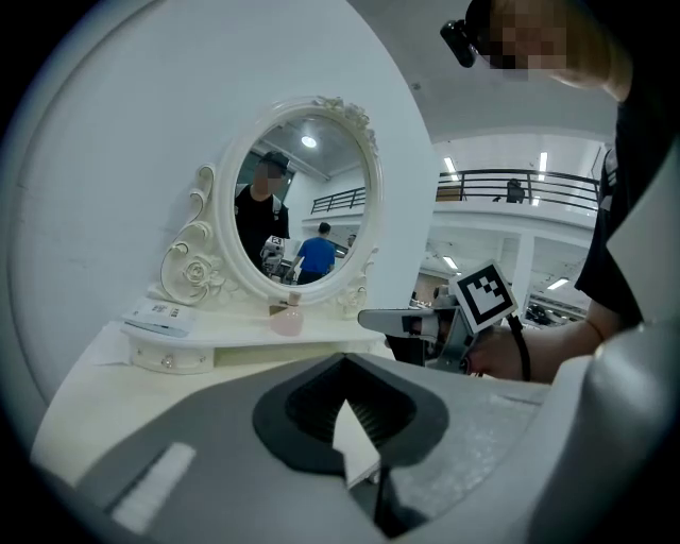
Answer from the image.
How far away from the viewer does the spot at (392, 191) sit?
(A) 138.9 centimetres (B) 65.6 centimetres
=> B
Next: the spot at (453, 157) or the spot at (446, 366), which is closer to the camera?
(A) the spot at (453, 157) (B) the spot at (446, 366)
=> B
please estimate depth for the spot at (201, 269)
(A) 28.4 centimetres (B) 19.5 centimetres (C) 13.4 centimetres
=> A
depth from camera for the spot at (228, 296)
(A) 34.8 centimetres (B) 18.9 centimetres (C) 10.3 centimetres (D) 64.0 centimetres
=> A
